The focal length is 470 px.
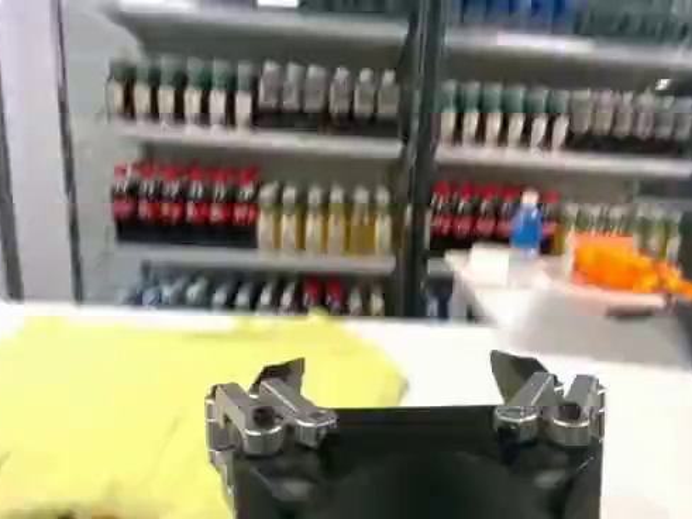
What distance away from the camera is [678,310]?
32.11 inches

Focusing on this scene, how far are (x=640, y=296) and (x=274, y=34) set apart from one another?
4.109 feet

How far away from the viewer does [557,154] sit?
141.7 cm

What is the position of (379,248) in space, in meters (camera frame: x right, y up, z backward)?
(0.110, 0.033, -1.464)

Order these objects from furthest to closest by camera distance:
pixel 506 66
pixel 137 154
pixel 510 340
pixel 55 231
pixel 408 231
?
1. pixel 55 231
2. pixel 137 154
3. pixel 506 66
4. pixel 408 231
5. pixel 510 340

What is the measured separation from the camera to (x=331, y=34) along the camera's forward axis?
1407 millimetres

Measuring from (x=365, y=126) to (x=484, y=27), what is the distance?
1.550 feet

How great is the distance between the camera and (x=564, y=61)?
1.44 m

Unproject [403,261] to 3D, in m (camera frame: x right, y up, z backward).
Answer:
(0.173, -0.006, -1.368)

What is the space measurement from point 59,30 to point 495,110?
121.0 cm

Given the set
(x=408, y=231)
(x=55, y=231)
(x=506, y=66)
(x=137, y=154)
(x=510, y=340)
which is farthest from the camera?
(x=55, y=231)

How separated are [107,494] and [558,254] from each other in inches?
55.92

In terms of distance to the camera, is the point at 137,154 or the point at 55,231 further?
the point at 55,231

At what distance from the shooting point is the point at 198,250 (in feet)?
4.71

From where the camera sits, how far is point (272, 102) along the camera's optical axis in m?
1.42

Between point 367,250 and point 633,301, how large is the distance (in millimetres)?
776

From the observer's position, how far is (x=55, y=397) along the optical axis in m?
0.50

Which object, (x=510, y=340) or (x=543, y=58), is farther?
(x=543, y=58)

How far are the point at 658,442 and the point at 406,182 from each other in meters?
1.00

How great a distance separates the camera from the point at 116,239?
150.1cm

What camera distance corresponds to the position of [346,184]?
5.730 ft

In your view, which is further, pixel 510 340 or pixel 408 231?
pixel 408 231

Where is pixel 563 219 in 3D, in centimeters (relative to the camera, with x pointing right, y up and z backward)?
(70.7, 13.1, -145.7)
